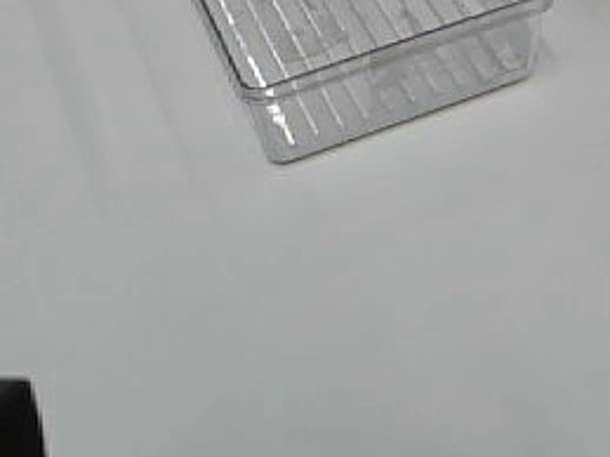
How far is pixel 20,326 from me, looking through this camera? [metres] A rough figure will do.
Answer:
Approx. 0.45 metres.
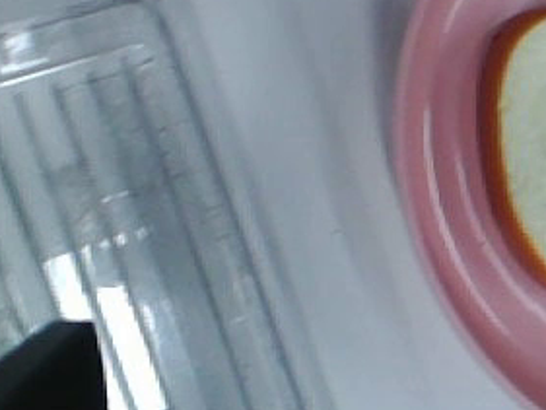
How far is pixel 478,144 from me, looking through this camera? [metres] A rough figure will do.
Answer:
Approx. 0.31 metres.
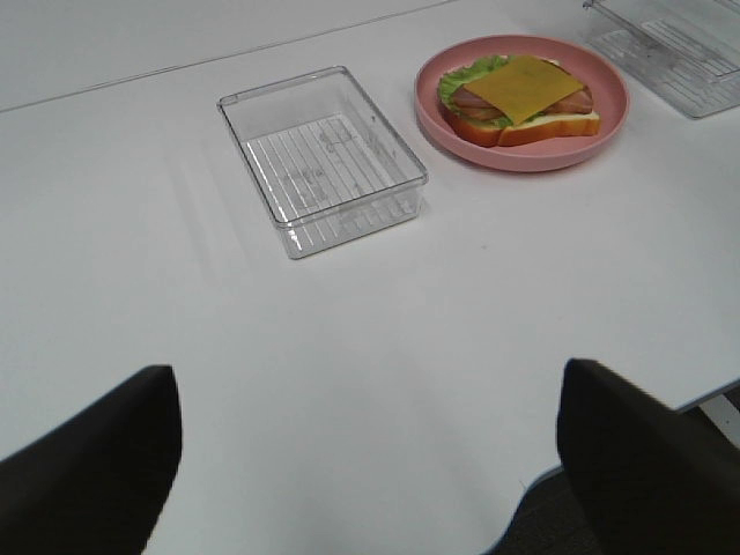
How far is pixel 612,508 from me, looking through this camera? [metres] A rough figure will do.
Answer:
Approx. 0.10 metres.
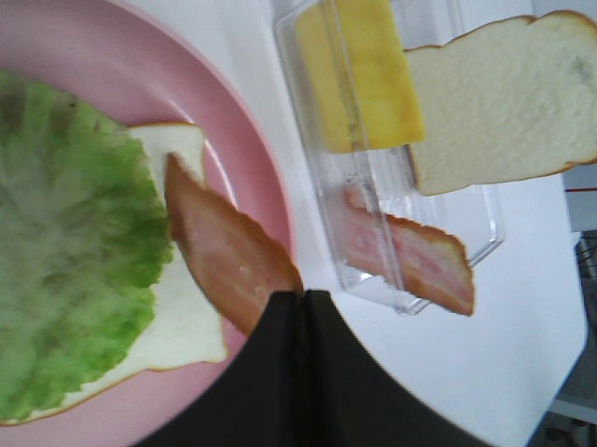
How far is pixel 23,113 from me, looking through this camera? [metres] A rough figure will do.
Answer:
Approx. 0.16 metres.
